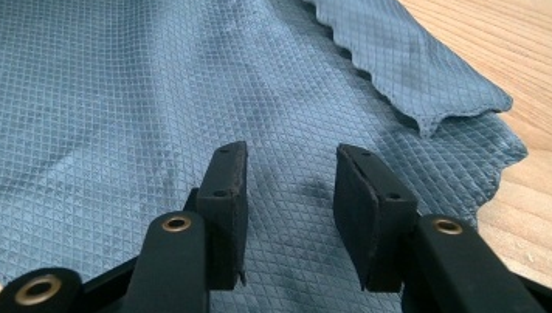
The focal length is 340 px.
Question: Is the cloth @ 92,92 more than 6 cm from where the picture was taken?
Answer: yes

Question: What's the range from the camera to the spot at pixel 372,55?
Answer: 13.4 cm

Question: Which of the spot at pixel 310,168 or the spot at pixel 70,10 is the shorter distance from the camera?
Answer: the spot at pixel 310,168

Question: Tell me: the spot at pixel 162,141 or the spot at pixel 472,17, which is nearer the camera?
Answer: the spot at pixel 162,141

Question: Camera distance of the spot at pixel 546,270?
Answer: 10.5 cm

